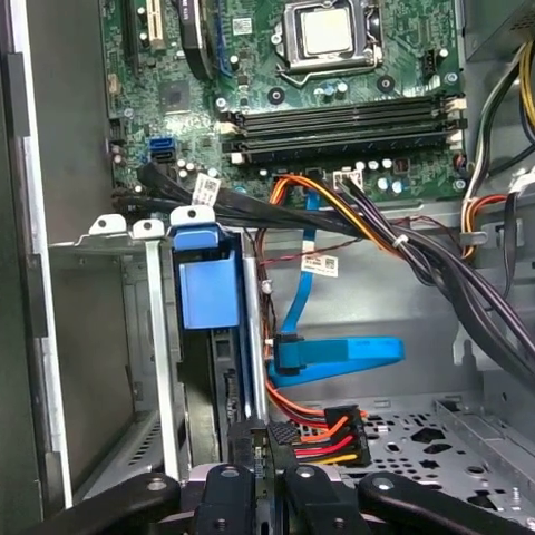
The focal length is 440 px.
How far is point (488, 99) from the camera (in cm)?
29.2
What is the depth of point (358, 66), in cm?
30.2
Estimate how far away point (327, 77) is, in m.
0.305
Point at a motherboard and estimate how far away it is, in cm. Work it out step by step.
Pixel: (242, 91)
Opposite edges: (108, 100), (464, 100)
Size in pixels = 464 - 108 = 356 px
True size ≈ 24.2 cm
Distance = focal length · true size / size in pixels = 440 · 24.2 / 356 = 29.9 cm
